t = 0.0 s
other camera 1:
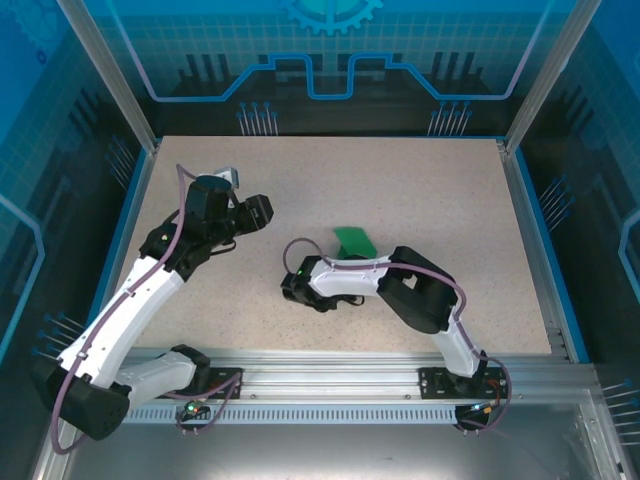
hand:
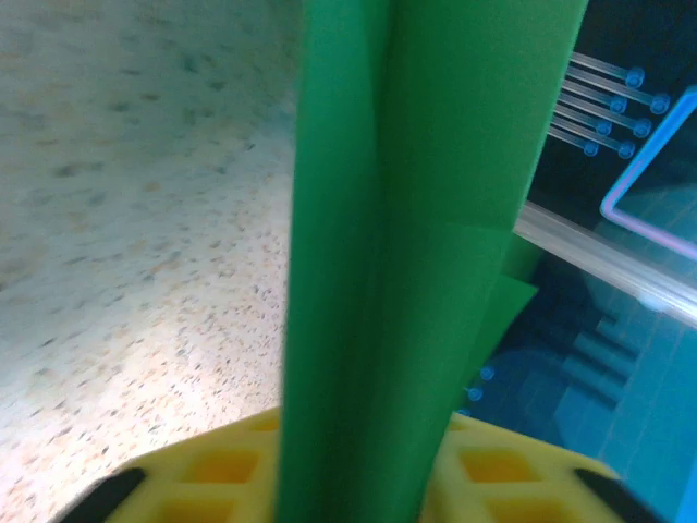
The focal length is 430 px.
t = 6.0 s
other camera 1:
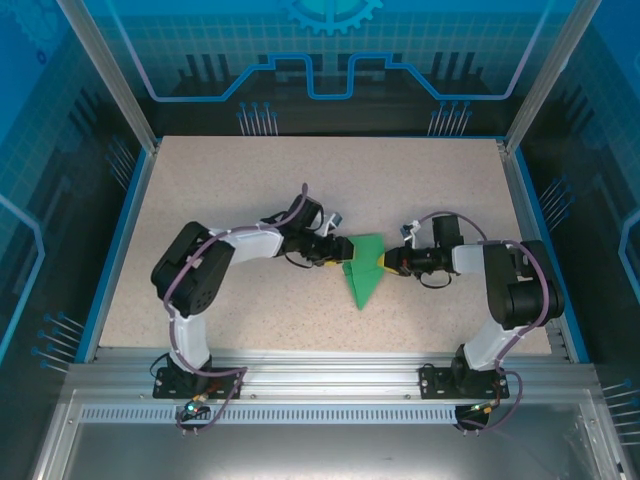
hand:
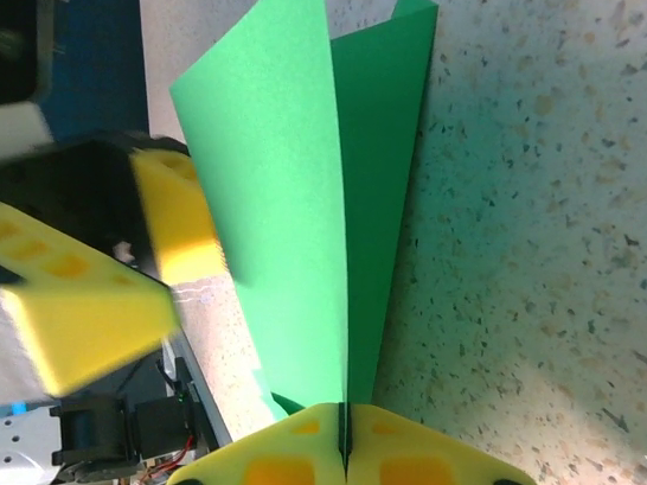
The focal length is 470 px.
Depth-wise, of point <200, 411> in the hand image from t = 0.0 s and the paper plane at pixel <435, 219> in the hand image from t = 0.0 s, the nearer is the paper plane at pixel <435, 219> in the hand image from t = 0.0 s.
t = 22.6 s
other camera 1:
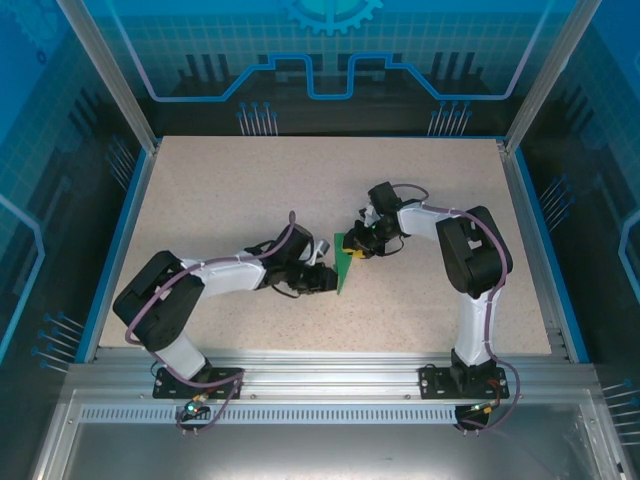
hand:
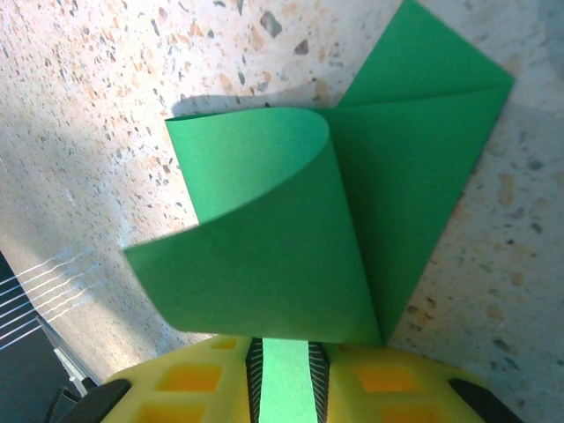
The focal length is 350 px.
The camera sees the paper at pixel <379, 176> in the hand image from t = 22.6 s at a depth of 5.6 cm.
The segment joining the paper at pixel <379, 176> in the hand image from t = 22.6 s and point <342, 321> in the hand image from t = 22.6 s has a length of 2.9 cm.
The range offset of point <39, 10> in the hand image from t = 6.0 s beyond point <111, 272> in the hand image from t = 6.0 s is 2.8 cm.
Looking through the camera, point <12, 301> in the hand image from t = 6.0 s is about 11.5 cm away.
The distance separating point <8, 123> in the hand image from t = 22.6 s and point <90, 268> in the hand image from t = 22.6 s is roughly 9.6 cm.
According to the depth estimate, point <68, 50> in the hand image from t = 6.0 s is 68.7 cm from the camera.
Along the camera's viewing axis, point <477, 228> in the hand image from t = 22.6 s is 5.3 cm out.
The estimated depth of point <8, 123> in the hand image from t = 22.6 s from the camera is 19.7 cm.
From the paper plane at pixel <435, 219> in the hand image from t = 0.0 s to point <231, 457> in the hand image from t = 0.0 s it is 5.1 cm.
